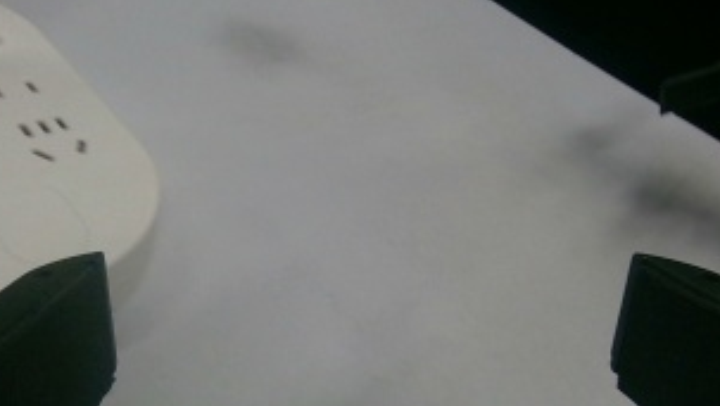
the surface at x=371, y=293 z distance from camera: 0.228 m
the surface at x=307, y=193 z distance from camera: 0.261 m
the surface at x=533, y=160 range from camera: 0.378 m
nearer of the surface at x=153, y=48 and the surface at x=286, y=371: The surface at x=286, y=371
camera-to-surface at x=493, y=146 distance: 0.370 m
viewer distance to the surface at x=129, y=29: 0.306 m
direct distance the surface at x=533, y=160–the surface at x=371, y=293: 0.202 m
